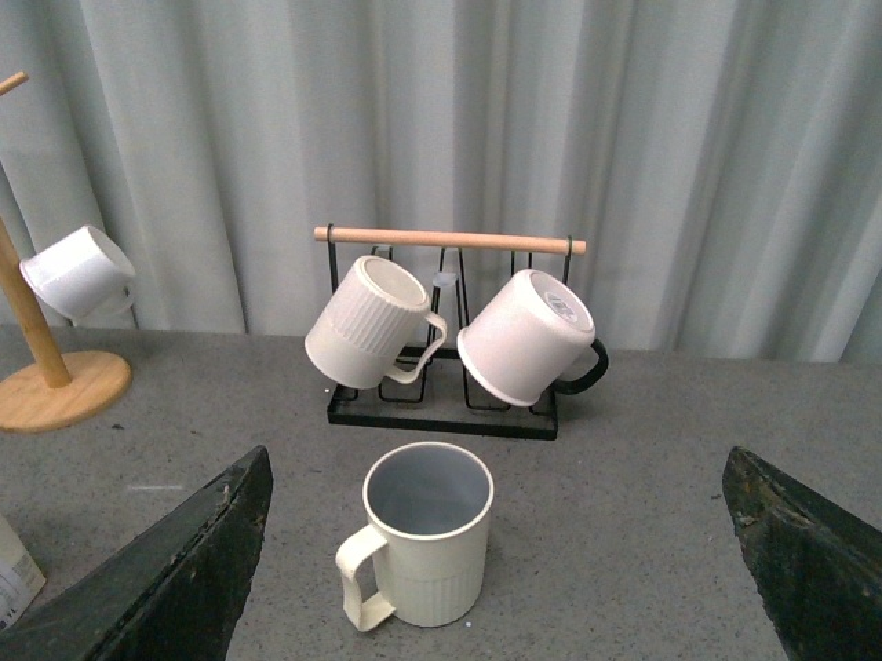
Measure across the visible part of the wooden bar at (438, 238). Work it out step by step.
Actual size ≈ 24.9 cm
Endpoints: (314, 232), (585, 247)
Apparent size = √((585 - 314)² + (247 - 232)²) = 271 px
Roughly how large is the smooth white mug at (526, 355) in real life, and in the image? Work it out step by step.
Actual size ≈ 11.1 cm
Endpoints: (491, 392), (581, 301)
Apparent size = √((581 - 491)² + (392 - 301)²) = 128 px
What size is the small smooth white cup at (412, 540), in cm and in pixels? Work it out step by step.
Actual size ≈ 11.8 cm
Endpoints: (402, 620), (425, 442)
Apparent size = √((425 - 402)² + (620 - 442)²) = 179 px
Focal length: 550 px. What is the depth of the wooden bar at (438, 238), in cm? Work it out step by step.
Depth = focal length · actual size / apparent size = 550 · 24.9 / 271 = 50.5 cm
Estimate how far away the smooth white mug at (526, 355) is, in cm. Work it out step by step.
Depth = focal length · actual size / apparent size = 550 · 11.1 / 128 = 47.7 cm
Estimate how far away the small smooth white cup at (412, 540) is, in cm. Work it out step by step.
Depth = focal length · actual size / apparent size = 550 · 11.8 / 179 = 36.3 cm
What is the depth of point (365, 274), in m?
0.456
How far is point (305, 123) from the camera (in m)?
0.551
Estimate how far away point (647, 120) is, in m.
0.571
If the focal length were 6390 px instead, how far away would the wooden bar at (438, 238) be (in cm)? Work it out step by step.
Depth = focal length · actual size / apparent size = 6390 · 24.9 / 271 = 587.1 cm
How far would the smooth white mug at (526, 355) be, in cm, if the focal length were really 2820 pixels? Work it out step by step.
Depth = focal length · actual size / apparent size = 2820 · 11.1 / 128 = 244.5 cm
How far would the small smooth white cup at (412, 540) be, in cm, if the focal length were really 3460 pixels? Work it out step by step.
Depth = focal length · actual size / apparent size = 3460 · 11.8 / 179 = 228.1 cm
